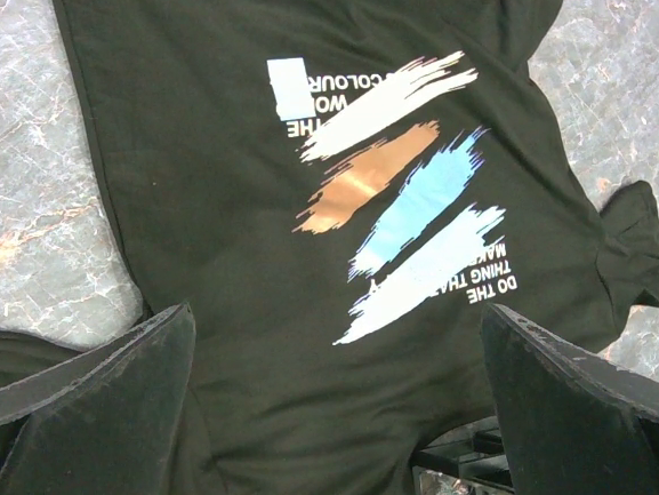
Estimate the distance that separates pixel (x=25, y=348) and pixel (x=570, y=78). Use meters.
0.583
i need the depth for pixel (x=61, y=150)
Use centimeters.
33.5
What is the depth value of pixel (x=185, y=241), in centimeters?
35.4
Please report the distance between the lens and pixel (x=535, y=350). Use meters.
0.106
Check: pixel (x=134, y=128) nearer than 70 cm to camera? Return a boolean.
true
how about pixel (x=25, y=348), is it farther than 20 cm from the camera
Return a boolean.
true
